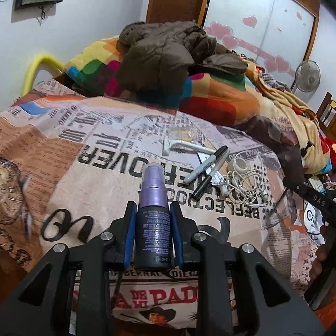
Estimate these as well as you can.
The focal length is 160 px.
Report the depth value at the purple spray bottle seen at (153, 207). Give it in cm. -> Looks like 10.6 cm.
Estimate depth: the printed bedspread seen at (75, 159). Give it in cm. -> The camera is 23.3 cm from the printed bedspread seen at (75, 159).
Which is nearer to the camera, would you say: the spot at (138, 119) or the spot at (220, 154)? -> Should be the spot at (220, 154).
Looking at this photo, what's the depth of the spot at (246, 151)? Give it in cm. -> I'd estimate 34.0 cm.
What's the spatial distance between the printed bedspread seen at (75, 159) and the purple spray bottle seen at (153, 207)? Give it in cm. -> roughly 19.6 cm
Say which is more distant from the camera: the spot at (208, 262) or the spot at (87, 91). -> The spot at (87, 91) is the more distant one.
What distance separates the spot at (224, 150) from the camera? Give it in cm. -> About 29.3 cm.
